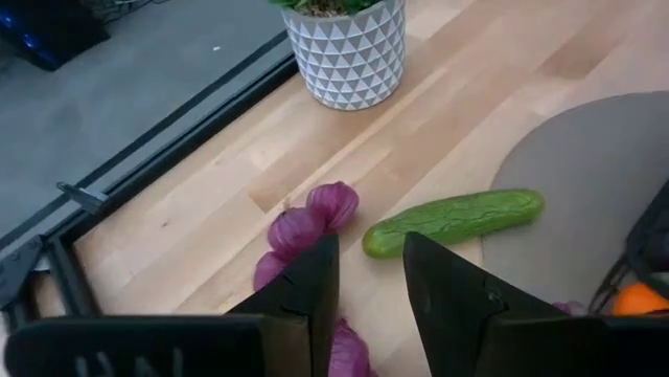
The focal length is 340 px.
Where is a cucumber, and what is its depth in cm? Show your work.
Position in the image: (455, 219)
Opposite edges: (363, 240), (543, 200)
Apparent size = √((543 − 363)² + (240 − 200)²) = 184 px
Real size ≈ 16.7 cm
Distance = focal length × real size / apparent size = 340 × 16.7 / 184 = 30.9 cm
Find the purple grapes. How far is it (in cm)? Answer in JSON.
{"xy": [315, 214], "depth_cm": 31.5}
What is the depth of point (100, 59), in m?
2.186
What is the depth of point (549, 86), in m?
0.401
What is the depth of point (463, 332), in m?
0.064
